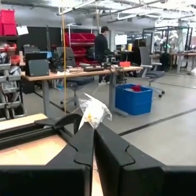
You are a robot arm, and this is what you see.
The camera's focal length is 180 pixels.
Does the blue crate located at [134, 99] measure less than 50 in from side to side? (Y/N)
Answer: Y.
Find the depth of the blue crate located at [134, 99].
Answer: Around 273.8 cm.
